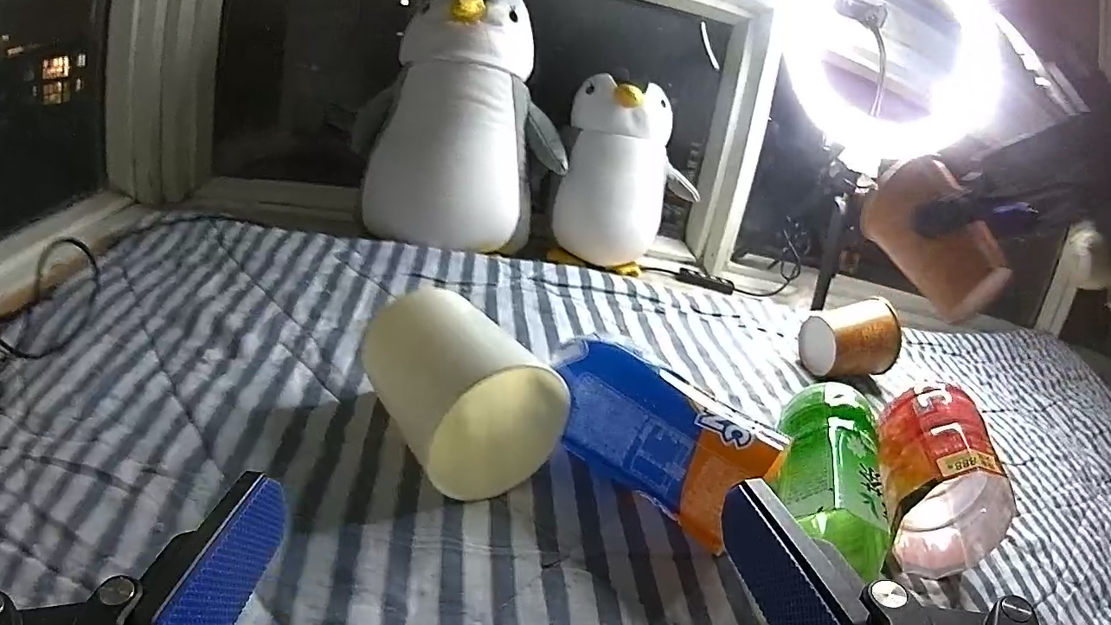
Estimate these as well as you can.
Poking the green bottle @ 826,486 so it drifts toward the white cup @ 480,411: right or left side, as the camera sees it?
Right

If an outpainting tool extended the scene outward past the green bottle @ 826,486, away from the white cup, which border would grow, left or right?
Right

